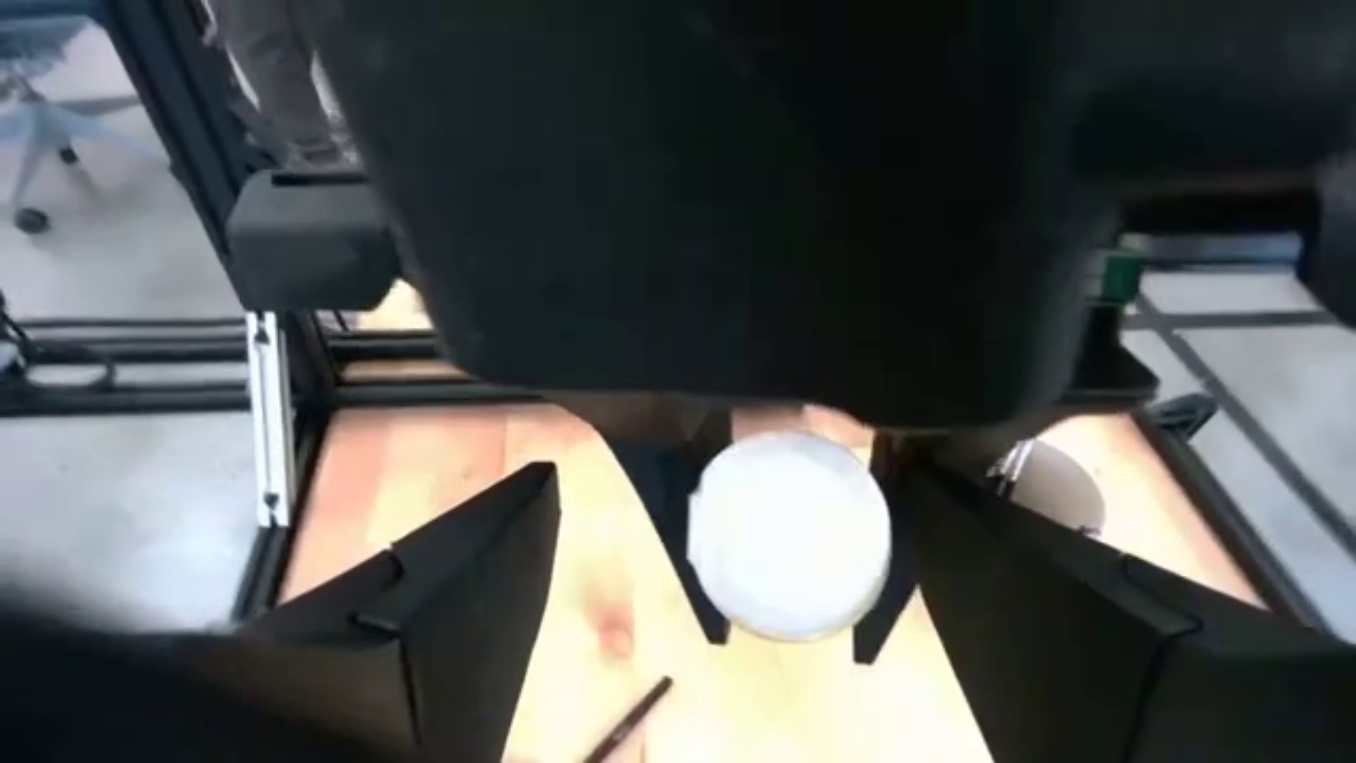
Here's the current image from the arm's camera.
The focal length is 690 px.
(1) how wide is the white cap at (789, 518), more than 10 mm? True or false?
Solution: True
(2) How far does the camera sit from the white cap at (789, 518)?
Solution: That's 9.5 cm.
